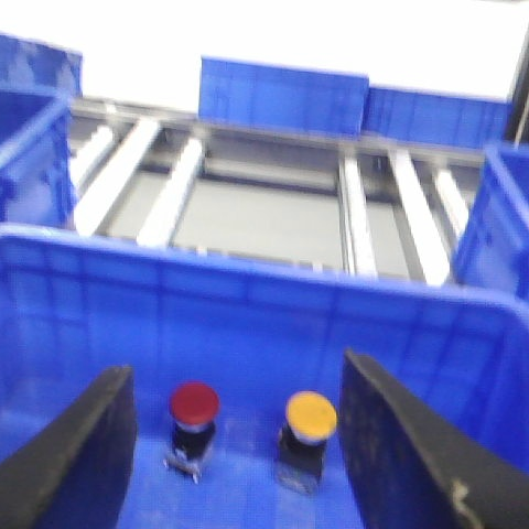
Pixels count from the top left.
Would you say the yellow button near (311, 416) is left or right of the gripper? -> right
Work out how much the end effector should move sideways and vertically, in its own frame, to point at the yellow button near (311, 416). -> right by 60 millimeters / down by 192 millimeters
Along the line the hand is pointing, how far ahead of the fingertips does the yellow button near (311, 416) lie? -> 248 millimeters
